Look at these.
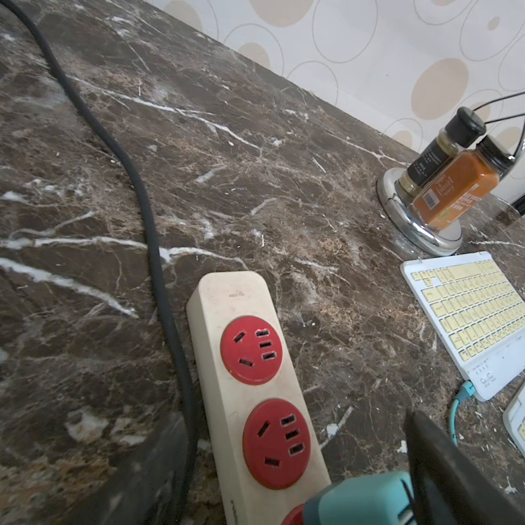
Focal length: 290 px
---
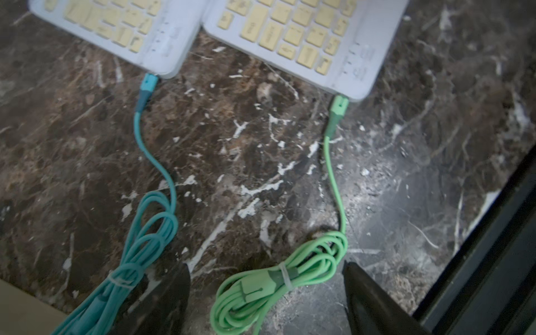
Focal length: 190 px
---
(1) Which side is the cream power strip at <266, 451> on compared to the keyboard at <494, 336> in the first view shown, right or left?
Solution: left
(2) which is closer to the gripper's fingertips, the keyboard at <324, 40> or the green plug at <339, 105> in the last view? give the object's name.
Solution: green plug
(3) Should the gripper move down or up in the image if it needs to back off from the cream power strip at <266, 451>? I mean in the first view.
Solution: up
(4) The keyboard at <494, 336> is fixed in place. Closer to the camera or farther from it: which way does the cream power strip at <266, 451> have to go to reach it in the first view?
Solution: farther
